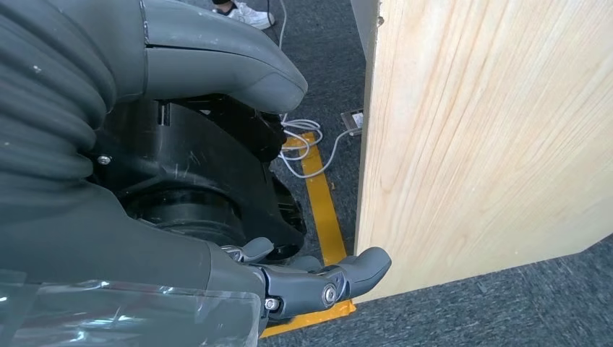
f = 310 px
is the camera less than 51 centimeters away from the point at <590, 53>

yes

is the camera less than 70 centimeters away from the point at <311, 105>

no

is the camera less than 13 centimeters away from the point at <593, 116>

no

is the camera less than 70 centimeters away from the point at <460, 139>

yes

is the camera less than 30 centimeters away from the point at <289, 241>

no

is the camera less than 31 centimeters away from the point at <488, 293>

no

